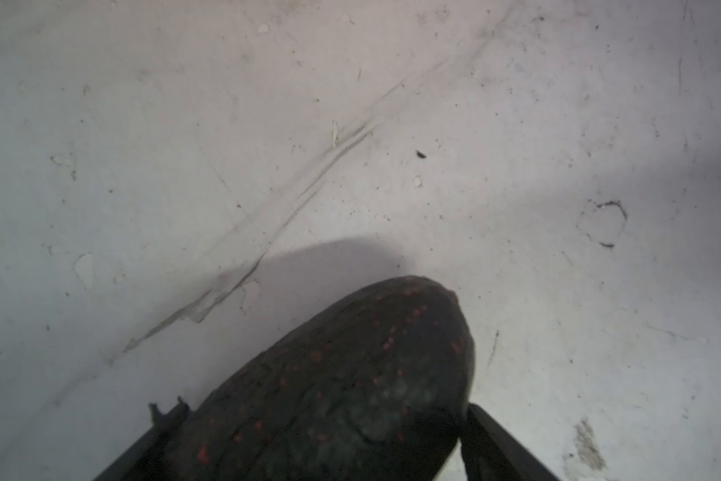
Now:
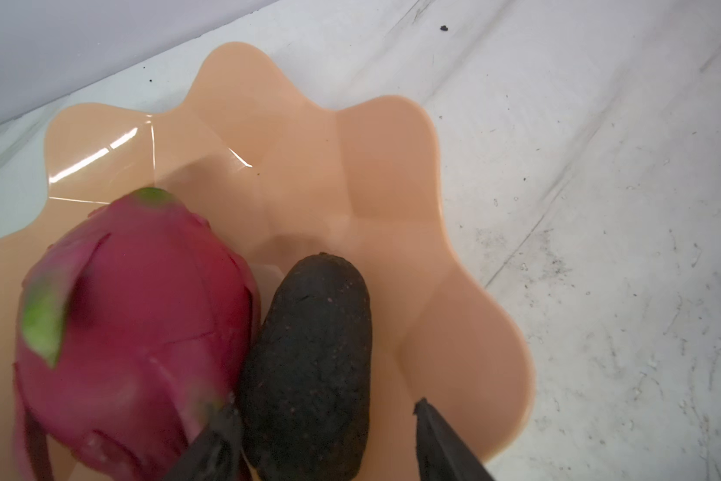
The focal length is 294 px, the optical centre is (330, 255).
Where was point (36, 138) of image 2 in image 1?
out of view
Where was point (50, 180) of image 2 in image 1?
out of view
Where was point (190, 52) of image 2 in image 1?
out of view
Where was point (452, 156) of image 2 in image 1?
out of view
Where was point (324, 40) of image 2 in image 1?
out of view
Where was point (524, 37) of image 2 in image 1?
out of view
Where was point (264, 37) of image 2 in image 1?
out of view
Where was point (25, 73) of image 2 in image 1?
out of view
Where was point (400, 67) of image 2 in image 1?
out of view
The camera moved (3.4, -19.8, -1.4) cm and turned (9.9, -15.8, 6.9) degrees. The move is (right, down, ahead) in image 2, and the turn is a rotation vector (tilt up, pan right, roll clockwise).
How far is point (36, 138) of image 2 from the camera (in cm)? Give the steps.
Same point in image 1: out of view, so can't triangulate
Estimated depth ≈ 25.7 cm
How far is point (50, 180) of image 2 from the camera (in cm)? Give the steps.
Same point in image 1: out of view, so can't triangulate
Estimated depth ≈ 15.8 cm
